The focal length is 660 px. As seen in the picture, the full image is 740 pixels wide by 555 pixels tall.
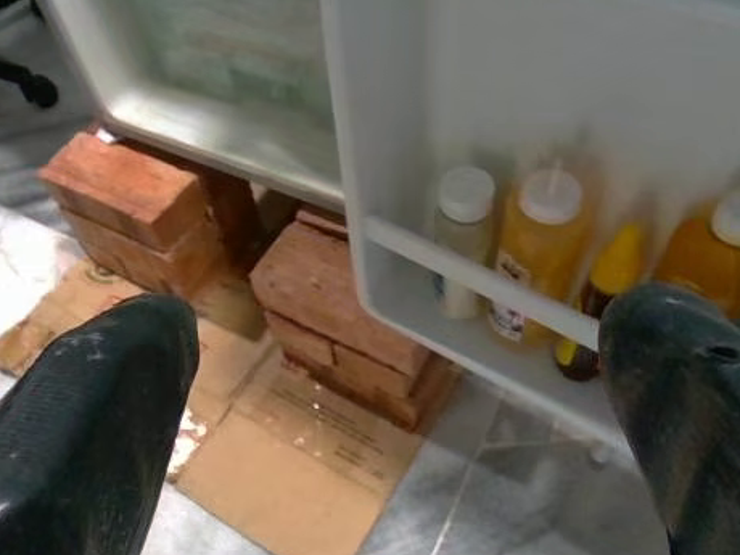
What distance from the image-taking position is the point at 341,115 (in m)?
0.395

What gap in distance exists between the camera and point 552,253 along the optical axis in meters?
0.417

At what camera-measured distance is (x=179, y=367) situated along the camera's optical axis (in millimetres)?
91

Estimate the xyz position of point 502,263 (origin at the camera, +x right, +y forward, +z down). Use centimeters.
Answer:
(9.0, 44.6, -1.0)

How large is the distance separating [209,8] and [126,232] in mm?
295

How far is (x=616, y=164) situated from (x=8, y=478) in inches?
15.75

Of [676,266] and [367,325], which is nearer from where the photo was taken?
[676,266]

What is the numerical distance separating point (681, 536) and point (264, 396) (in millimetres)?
780

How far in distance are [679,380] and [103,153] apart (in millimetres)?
866

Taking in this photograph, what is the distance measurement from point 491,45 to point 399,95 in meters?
0.064

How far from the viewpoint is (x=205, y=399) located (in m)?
0.831

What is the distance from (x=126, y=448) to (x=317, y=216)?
679 millimetres

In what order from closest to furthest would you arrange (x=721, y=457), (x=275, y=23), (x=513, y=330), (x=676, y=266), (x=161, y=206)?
1. (x=721, y=457)
2. (x=676, y=266)
3. (x=513, y=330)
4. (x=275, y=23)
5. (x=161, y=206)

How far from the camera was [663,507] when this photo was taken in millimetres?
82

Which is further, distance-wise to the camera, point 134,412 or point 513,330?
point 513,330

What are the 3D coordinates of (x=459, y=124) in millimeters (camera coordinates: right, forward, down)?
(61, 452, -105)

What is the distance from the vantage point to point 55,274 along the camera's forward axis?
3.185 ft

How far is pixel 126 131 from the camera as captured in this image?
2.670 feet

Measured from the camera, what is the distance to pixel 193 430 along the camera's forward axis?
0.809 meters

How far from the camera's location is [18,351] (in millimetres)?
888

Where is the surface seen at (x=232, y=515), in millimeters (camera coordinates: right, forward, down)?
(-159, 744, 276)

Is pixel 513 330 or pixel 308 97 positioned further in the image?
pixel 308 97

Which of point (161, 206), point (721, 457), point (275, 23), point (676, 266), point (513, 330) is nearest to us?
point (721, 457)
